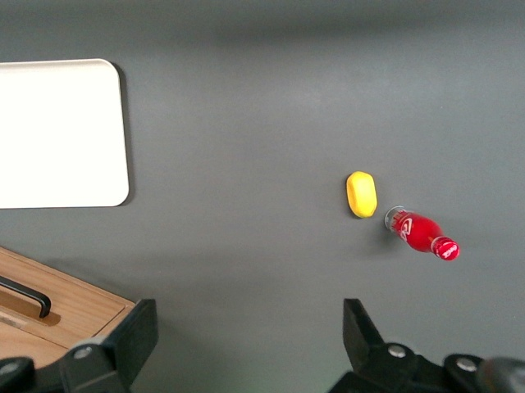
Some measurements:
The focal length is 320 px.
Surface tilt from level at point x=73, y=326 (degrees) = 82
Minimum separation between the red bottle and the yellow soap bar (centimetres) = 4
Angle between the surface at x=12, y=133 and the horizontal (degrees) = 0
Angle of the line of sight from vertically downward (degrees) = 8
